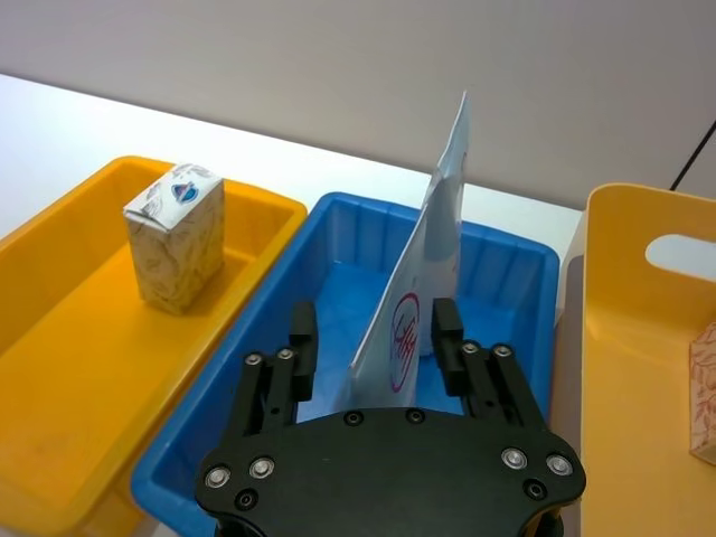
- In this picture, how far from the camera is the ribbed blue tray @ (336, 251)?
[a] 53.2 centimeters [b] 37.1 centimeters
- b
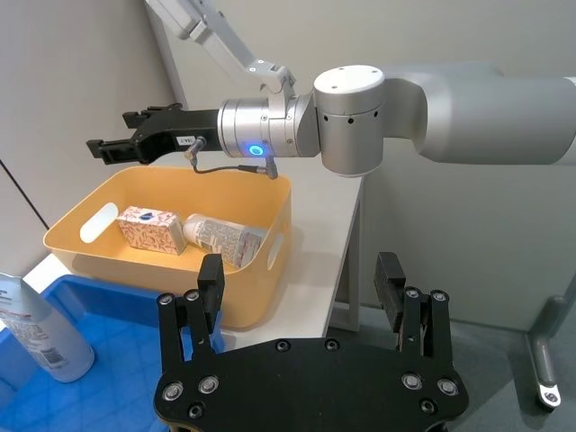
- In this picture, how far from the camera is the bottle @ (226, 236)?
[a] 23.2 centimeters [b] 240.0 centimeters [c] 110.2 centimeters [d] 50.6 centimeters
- d
